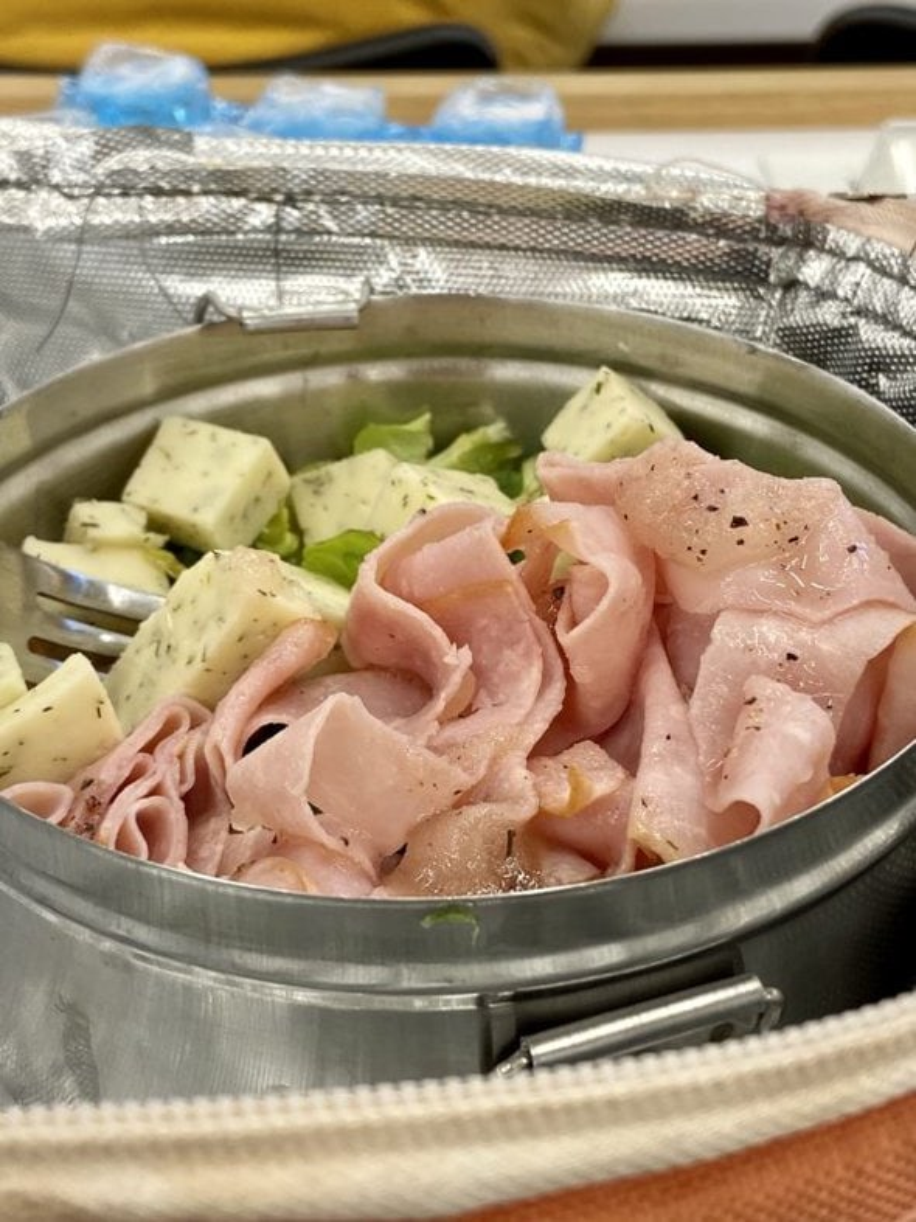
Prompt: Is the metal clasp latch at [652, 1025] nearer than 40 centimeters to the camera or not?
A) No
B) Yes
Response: B

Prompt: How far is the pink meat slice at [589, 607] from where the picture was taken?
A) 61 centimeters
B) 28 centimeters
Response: B

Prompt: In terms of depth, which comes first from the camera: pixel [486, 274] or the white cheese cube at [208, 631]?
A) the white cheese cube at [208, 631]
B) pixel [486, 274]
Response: A

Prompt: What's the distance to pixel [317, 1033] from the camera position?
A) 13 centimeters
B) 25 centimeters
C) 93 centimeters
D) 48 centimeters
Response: B

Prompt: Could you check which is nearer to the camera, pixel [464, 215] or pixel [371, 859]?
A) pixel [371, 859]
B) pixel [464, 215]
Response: A

